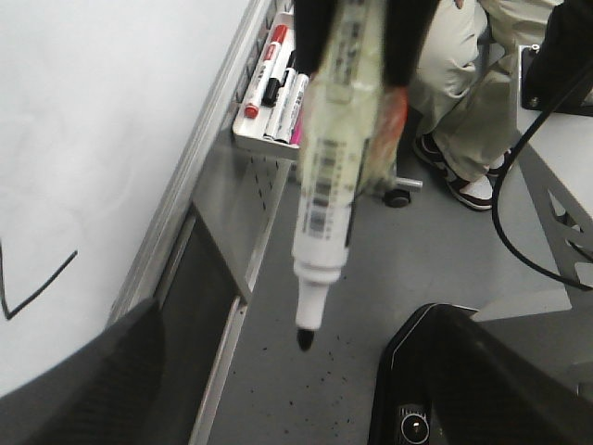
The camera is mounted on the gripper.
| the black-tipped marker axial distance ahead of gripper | 0.9 centimeters |
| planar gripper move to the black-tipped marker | right by 0.3 centimeters, then down by 0.7 centimeters |
